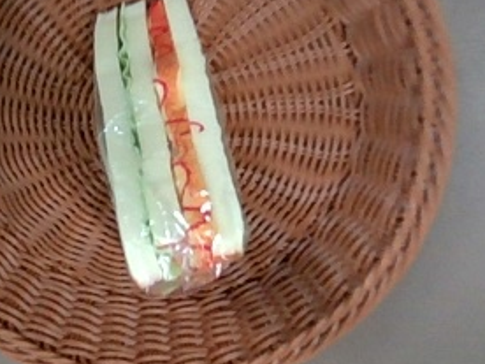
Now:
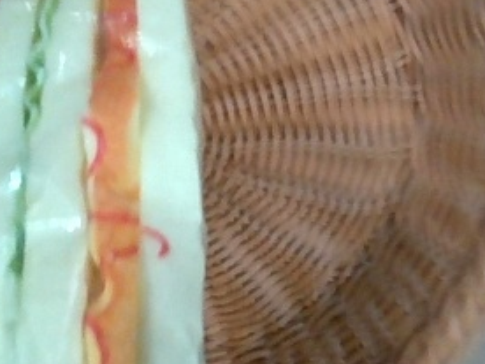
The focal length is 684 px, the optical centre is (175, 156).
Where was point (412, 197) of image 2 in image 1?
[346, 190]
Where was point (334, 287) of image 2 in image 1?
[284, 255]
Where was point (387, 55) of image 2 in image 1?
[340, 85]
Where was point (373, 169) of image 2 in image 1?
[321, 167]
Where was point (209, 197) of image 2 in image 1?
hidden
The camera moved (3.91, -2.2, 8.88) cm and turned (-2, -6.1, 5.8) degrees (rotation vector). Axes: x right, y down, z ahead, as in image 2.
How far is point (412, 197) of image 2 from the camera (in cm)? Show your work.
Match in image 1: (346, 190)
Lens distortion: small
Corrected for the turn = (346, 190) rotated by (2, 6.1, -5.8) degrees = (427, 145)
Shift in y = 145 − 197 = -52 px
Pixels from centre = 145 − 156 = -11 px
Depth = (focal length × move down − pixels from centre × move ahead) ÷ shift = (684 × (-2.2) − (-11) × 8.88) ÷ (-52) = (-1504.8 − (-97.68)) ÷ (-52) = -1407.12 ÷ (-52) = 27.1 cm
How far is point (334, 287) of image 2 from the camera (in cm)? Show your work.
Match in image 1: (284, 255)
Lens distortion: small
Corrected for the turn = (284, 255) rotated by (2, 6.1, -5.8) degrees = (368, 217)
Shift in y = 217 − 287 = -70 px
Pixels from centre = 217 − 156 = 61 px
Depth = (focal length × move down − pixels from centre × move ahead) ÷ shift = (684 × (-2.2) − 61 × 8.88) ÷ (-70) = (-1504.8 − 541.68) ÷ (-70) = -2046.48 ÷ (-70) = 29.2 cm
